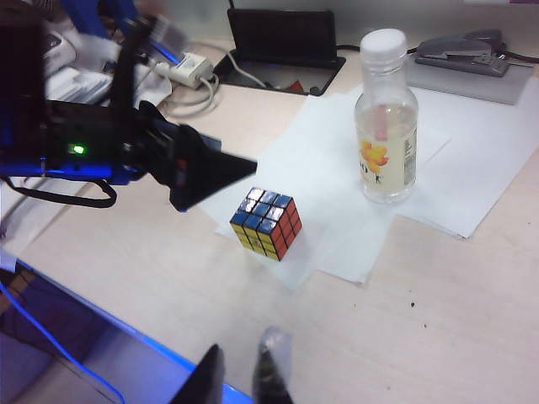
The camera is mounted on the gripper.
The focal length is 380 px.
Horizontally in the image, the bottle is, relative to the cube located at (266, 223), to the right.
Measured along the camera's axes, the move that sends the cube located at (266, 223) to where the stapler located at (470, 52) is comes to 30.0cm right, 24.6cm up and 14.2cm forward.
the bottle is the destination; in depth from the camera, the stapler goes closer
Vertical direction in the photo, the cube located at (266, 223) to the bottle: up.
